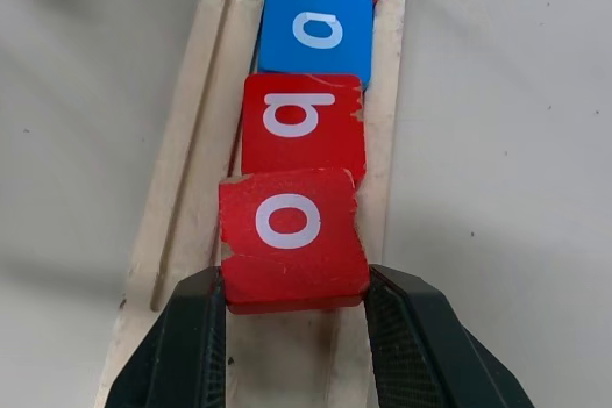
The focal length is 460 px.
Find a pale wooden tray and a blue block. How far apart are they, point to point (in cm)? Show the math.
Pale wooden tray: pixel (298, 369), depth: about 10.9 cm
Blue block: pixel (332, 19), depth: about 13.2 cm
Offset across the image: about 9.5 cm
Depth offset = 13.2 - 10.9 = 2.3 cm
Total distance = sqrt(offset across the image^2 + depth offset^2) = sqrt(9.5^2 + 2.3^2) = 9.8 cm
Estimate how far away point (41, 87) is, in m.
0.13
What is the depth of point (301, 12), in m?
0.13
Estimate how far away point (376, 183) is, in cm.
12.3
